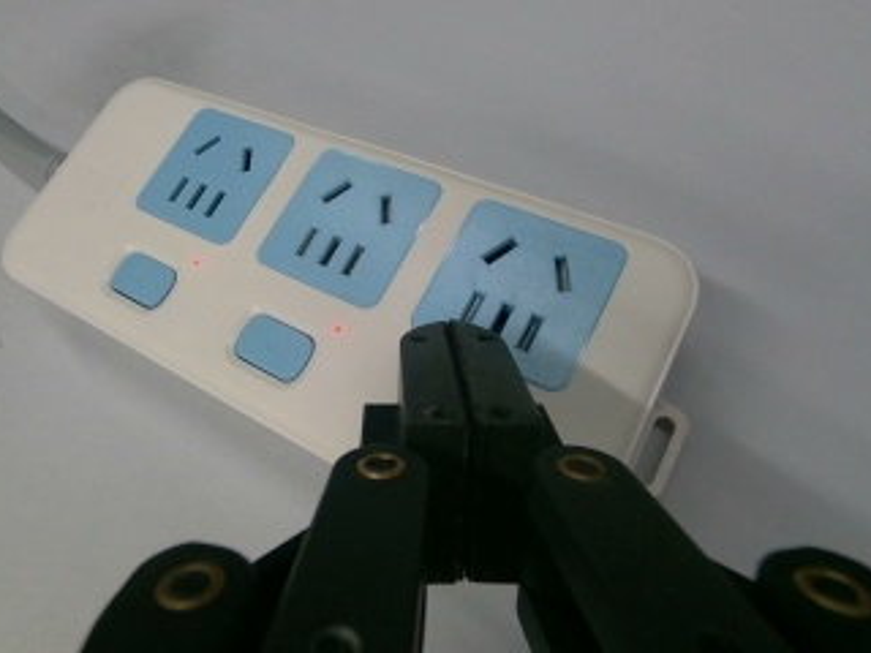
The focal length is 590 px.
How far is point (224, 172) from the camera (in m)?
0.15
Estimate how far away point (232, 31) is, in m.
0.21
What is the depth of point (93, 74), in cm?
22.1
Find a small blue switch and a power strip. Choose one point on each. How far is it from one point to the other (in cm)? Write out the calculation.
Small blue switch: at (273, 346), depth ≈ 12.8 cm
Power strip: at (243, 238), depth ≈ 14.0 cm
Difference across the image ≈ 2.7 cm
Depth difference = 14.0 − 12.8 = 1.2 cm
Straight-line distance = √(difference across the image² + depth difference²) = √(2.7² + 1.2²) = 3.0 cm
